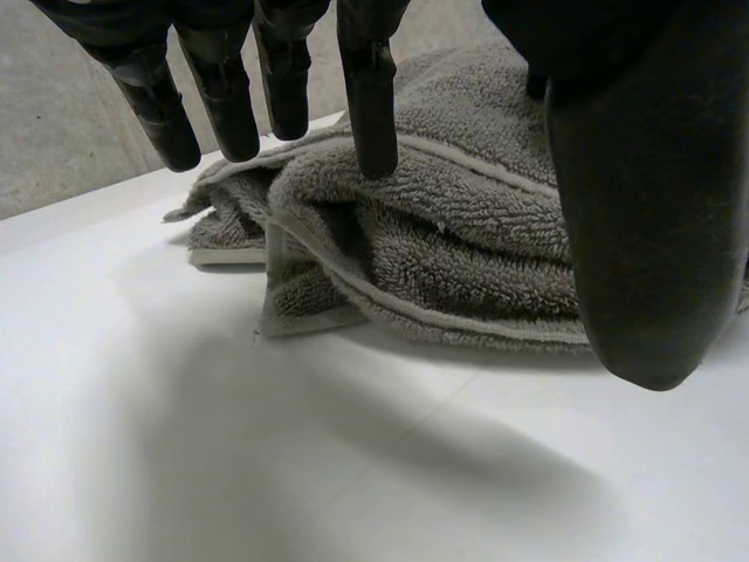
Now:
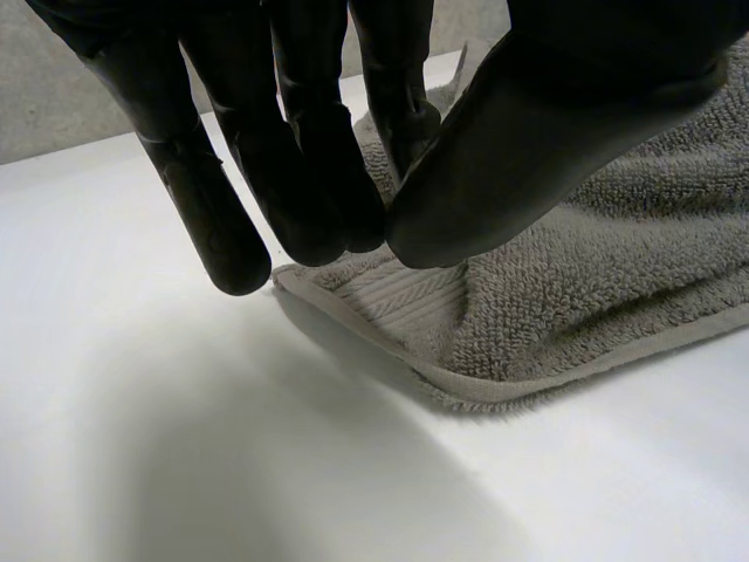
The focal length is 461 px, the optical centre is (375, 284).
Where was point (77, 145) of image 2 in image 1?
[32, 210]
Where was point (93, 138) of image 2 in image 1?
[51, 200]
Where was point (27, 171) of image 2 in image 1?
out of view
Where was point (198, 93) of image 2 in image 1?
hidden
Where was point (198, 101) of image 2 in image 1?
hidden
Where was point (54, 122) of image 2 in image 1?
[1, 184]
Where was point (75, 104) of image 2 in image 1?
[27, 162]
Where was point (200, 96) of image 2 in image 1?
hidden
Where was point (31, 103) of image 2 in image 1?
out of view
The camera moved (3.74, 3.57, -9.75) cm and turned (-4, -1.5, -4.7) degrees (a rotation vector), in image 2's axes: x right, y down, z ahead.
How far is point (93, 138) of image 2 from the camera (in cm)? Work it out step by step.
In image 1: (51, 200)
Lens distortion: small
With the camera's turn undone = (51, 200) rotated by (4, 1.5, 4.7) degrees = (73, 142)
Parallax in x = 73 - 93 = -20 px
Pixels from centre = 73 - 375 = -302 px
Depth = (focal length · move right - pixels from centre · move ahead) / parallax = (461 · 3.74 - (-302) · (-9.75)) / (-20) = (1724.14 - 2944.5) / (-20) = -1220.36 / (-20) = 61.0 cm
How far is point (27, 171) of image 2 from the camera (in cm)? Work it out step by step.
In image 1: out of view, so can't triangulate
Estimated depth ≈ 52.2 cm
